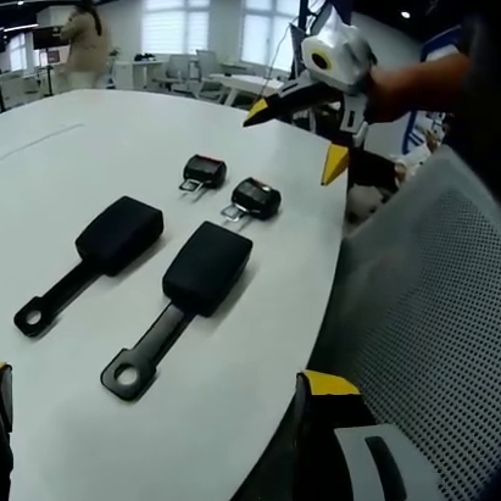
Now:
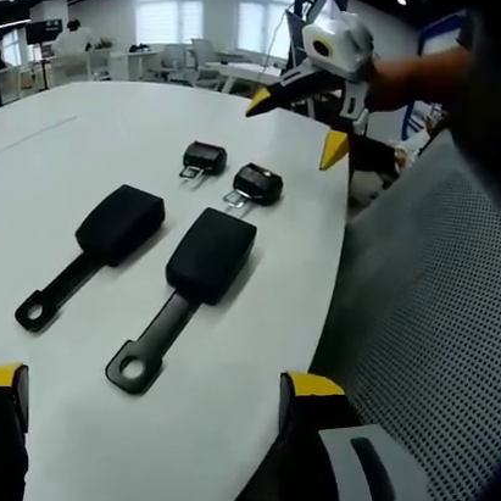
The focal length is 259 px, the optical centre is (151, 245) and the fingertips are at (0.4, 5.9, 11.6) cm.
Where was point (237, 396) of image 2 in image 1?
[229, 405]
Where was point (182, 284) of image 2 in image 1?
[178, 295]
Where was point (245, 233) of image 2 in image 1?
[241, 247]
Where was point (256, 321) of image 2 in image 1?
[250, 332]
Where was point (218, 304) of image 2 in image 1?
[213, 315]
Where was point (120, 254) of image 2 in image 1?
[118, 263]
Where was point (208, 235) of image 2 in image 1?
[205, 248]
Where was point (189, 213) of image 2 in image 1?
[187, 226]
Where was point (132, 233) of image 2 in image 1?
[131, 243]
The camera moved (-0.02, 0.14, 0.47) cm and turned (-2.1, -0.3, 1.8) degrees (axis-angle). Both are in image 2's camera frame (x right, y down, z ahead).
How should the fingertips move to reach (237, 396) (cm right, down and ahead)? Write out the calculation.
Match in image 1: (229, 405)
Lens distortion: too large to triangulate
Depth: about 14.0 cm
Right of the camera: about 5.5 cm
Down from the camera: about 9.8 cm
Offset = (right, down, depth) - fingertips = (5.5, 9.8, 14.0) - (0.4, 5.9, 11.6) = (5.1, 3.9, 2.4) cm
Is that point where the fingertips would close? no
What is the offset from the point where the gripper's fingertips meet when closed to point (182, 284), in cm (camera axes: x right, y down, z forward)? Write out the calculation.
Match in image 1: (178, 295)
Lens distortion: small
Corrected for the turn = (178, 295) rotated by (2.1, 0.3, -1.8) degrees = (181, 284)
Parallax in x = 181 - 182 = -1 px, too small to triangulate
Depth: about 18.6 cm
Right of the camera = (x - centre x) * depth / focal length = (182 - 151) * 18.6 / 259 = 2.2 cm
Down from the camera = (y - centre y) * depth / focal length = (284 - 245) * 18.6 / 259 = 2.8 cm
Offset = (right, down, depth) - fingertips = (2.2, 2.8, 18.6) - (0.4, 5.9, 11.6) = (1.8, -3.1, 7.0) cm
Is that point where the fingertips would close? no
